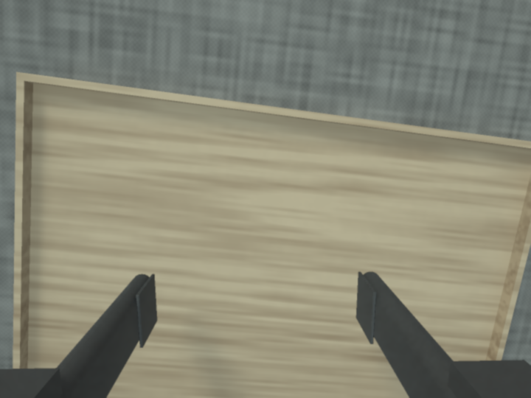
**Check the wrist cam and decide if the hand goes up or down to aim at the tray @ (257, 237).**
up

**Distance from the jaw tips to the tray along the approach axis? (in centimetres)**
approximately 3.0 centimetres

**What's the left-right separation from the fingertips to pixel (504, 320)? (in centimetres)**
right by 14.1 centimetres

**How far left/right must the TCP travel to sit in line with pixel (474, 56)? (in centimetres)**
right by 11.4 centimetres

